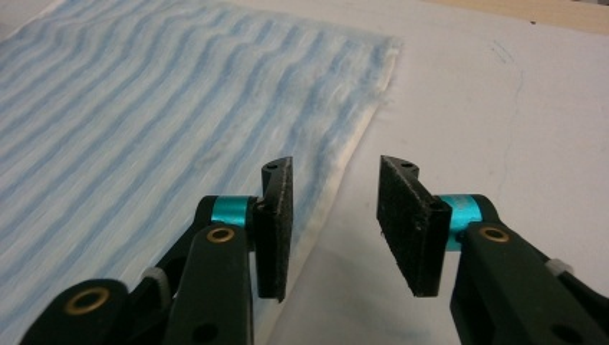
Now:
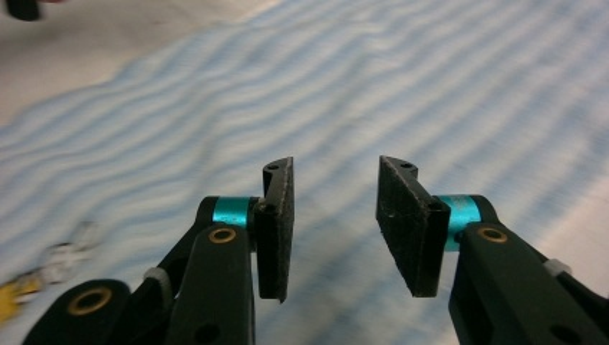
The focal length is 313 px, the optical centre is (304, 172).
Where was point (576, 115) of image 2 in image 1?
hidden
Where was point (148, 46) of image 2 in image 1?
out of view
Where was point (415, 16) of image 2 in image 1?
[33, 129]
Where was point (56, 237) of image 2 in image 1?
out of view
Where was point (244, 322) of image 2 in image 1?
on the gripper
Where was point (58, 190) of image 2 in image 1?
out of view
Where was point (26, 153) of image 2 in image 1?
out of view
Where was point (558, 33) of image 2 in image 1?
[212, 114]
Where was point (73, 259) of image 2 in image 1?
out of view
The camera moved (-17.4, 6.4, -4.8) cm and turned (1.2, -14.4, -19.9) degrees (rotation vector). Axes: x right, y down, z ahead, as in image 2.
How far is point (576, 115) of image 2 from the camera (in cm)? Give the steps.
Match in image 1: hidden, so can't triangulate
Depth ≈ 17.4 cm
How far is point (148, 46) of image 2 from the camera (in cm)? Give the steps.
Match in image 1: out of view, so can't triangulate
Depth ≈ 24.9 cm
